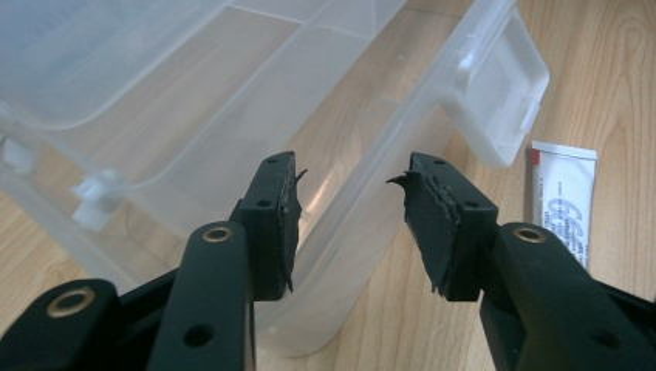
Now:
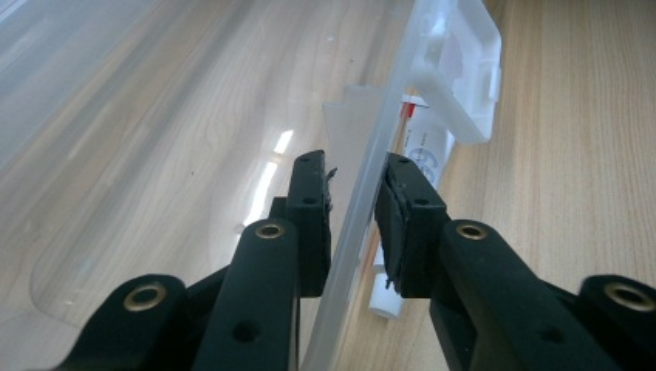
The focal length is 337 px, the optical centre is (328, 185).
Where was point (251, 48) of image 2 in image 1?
[370, 81]
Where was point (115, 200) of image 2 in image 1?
hidden
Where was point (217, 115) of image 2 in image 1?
[340, 144]
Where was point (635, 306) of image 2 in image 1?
on the gripper
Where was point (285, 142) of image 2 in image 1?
hidden
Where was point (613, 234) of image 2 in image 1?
out of view
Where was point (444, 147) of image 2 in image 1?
[587, 200]
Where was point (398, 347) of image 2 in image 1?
out of view
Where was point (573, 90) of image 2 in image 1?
out of view
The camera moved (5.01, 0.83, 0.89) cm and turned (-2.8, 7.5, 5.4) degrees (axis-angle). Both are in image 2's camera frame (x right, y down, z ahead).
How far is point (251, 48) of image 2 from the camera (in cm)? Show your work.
Match in image 1: (370, 81)
Lens distortion: small
Without the rotation = (370, 81) rotated by (2.8, -7.5, -5.4) degrees = (315, 62)
Parallax in x = 315 − 251 = 64 px
Pixels from centre = 315 − 328 = -13 px
Depth = (focal length × move right − pixels from centre × move ahead) / parallax = (337 × 5.01 − (-13) × 0.89) / 64 = (1688.37 − (-11.57)) / 64 = 1699.94 / 64 = 26.6 cm
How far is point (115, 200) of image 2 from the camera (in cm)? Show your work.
Match in image 1: hidden, so can't triangulate
Estimated depth ≈ 20.5 cm
